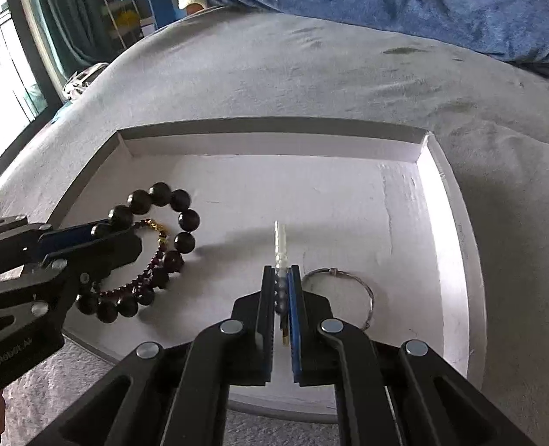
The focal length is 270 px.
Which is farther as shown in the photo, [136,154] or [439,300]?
[136,154]

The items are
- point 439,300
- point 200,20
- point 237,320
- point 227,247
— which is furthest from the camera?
point 200,20

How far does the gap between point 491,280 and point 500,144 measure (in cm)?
18.9

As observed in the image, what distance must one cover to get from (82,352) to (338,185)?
0.742ft

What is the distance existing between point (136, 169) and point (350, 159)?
203 millimetres

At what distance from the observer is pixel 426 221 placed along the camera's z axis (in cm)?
16.8

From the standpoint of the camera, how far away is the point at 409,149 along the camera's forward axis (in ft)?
0.622

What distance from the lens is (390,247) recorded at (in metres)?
0.161

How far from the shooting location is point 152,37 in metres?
0.518

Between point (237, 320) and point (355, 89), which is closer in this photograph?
point (237, 320)

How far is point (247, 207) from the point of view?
195 millimetres

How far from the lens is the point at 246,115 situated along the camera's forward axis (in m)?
0.281

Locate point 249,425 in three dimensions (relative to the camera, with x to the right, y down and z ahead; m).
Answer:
(-0.014, 0.106, 0.110)

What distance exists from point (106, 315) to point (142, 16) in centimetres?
227.6

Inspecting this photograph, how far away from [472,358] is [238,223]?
0.167 m

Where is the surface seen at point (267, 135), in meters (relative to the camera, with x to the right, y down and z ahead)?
(-0.006, -0.071, 0.210)

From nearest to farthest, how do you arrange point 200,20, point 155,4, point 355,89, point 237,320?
point 237,320 → point 355,89 → point 200,20 → point 155,4

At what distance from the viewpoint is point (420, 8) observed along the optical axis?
482 millimetres

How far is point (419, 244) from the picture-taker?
159 millimetres

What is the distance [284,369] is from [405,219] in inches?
4.93

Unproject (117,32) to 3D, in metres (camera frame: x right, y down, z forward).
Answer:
(-1.201, -1.419, 1.381)

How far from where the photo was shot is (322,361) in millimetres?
69

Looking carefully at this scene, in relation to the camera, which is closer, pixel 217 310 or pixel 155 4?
pixel 217 310
